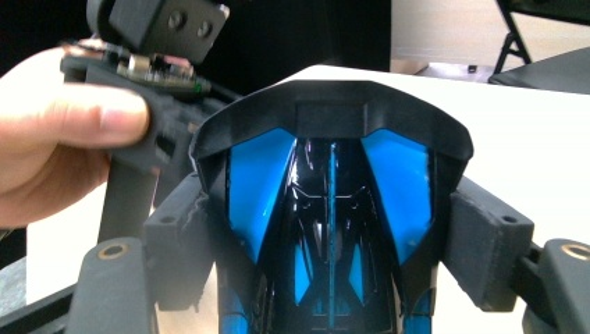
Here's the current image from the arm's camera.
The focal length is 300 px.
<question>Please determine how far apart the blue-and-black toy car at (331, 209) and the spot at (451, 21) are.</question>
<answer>about 79.9 inches</answer>
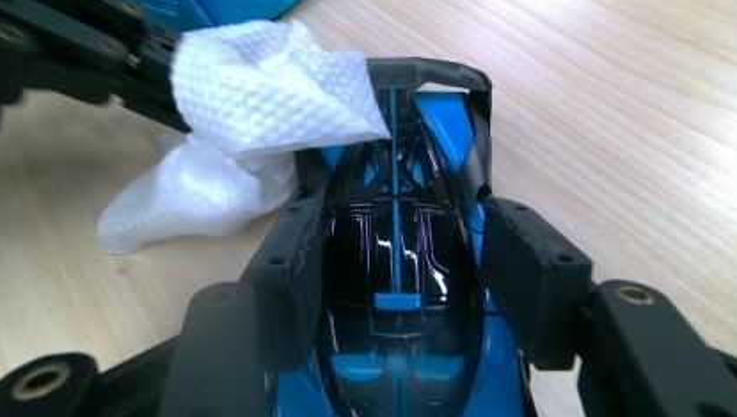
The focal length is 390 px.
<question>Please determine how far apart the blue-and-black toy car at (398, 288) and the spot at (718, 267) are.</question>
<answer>about 4.7 inches</answer>
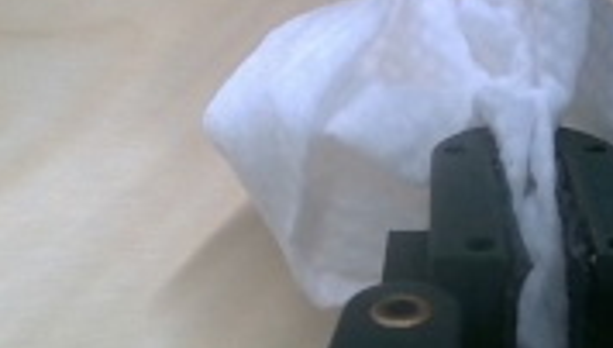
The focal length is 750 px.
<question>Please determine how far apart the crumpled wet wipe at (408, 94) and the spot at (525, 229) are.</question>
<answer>about 1.2 inches</answer>
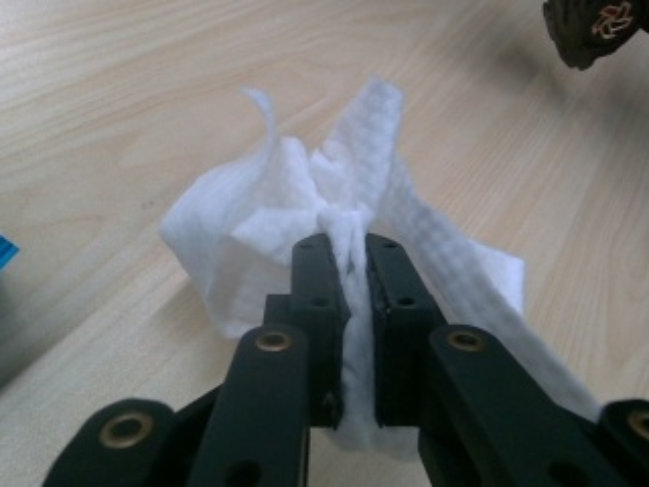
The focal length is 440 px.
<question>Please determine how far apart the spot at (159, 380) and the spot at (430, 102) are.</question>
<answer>about 7.1 inches</answer>
